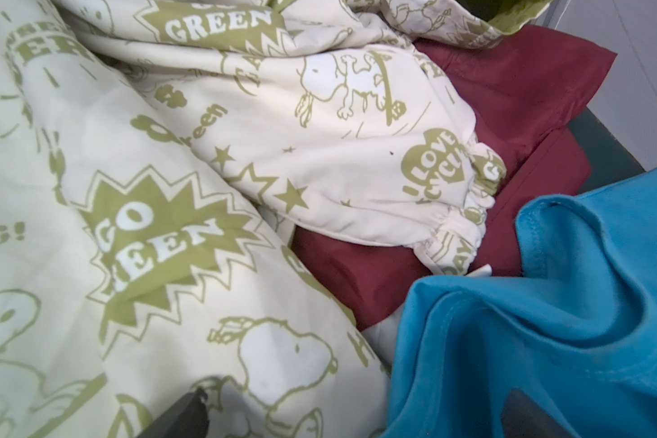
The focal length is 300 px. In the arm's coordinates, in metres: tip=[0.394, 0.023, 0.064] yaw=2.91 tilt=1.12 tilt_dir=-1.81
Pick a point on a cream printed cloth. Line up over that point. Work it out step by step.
Cream printed cloth: pixel (126, 258)
Spot straight below the gripper: (342, 413)
Gap right in the image: about -0.072 m
Gap up in the image: about 0.039 m
Image right, in the arm's axes = (cos(yaw), sin(yaw)) = (cos(2.91), sin(2.91)) = (-0.973, 0.230)
Image up, in the arm's axes = (-sin(yaw), cos(yaw)) = (-0.230, -0.973)
Move = gap right * image right + gap up * image up = -0.072 * (-0.973, 0.230) + 0.039 * (-0.230, -0.973) = (0.061, -0.055) m
New position = tip + move = (0.394, 0.023) + (0.061, -0.055) = (0.455, -0.032) m
Distance to move = sqrt(0.061^2 + (-0.055)^2) = 0.082 m
Lined up before moving (within 0.02 m)? 0.082 >= 0.02, so no
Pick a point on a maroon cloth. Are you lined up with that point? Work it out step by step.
Maroon cloth: pixel (529, 84)
Spot straight below the gripper: (342, 413)
Gap right in the image: about 0.153 m
Gap up in the image: about 0.225 m
Image right, in the arm's axes = (cos(yaw), sin(yaw)) = (cos(2.91), sin(2.91)) = (-0.973, 0.230)
Image up, in the arm's axes = (-sin(yaw), cos(yaw)) = (-0.230, -0.973)
Move = gap right * image right + gap up * image up = 0.153 * (-0.973, 0.230) + 0.225 * (-0.230, -0.973) = (-0.201, -0.184) m
New position = tip + move = (0.394, 0.023) + (-0.201, -0.184) = (0.193, -0.161) m
Distance to move = sqrt((-0.201)^2 + (-0.184)^2) = 0.273 m
Lined up (within 0.02 m)? 0.273 >= 0.02, so no
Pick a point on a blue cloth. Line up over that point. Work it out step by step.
Blue cloth: pixel (628, 333)
Spot straight below the gripper: (342, 413)
Gap right in the image: about 0.101 m
Gap up in the image: about 0.022 m
Image right, in the arm's axes = (cos(yaw), sin(yaw)) = (cos(2.91), sin(2.91)) = (-0.973, 0.230)
Image up, in the arm's axes = (-sin(yaw), cos(yaw)) = (-0.230, -0.973)
Move = gap right * image right + gap up * image up = 0.101 * (-0.973, 0.230) + 0.022 * (-0.230, -0.973) = (-0.103, 0.002) m
New position = tip + move = (0.394, 0.023) + (-0.103, 0.002) = (0.291, 0.025) m
Distance to move = sqrt((-0.103)^2 + 0.002^2) = 0.103 m
Lined up before moving (within 0.02 m)? 0.103 >= 0.02, so no
